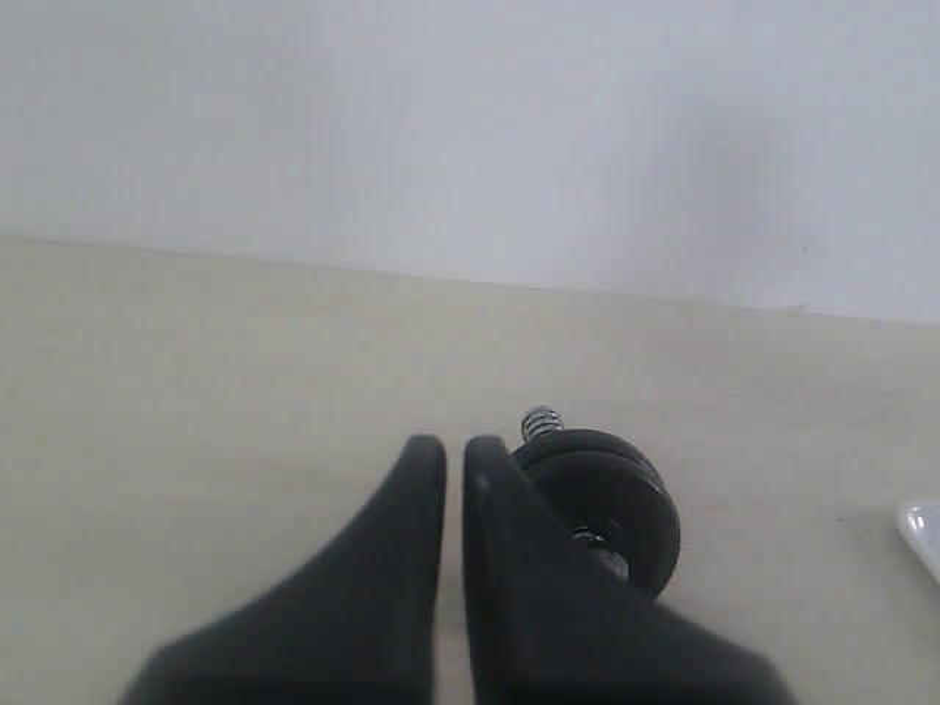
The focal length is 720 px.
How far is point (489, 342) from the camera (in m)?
0.558
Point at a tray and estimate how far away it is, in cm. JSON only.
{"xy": [923, 529], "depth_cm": 39.1}
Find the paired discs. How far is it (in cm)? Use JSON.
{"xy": [617, 494], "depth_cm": 28.2}
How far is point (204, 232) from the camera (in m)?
0.656
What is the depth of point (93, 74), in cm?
59.2
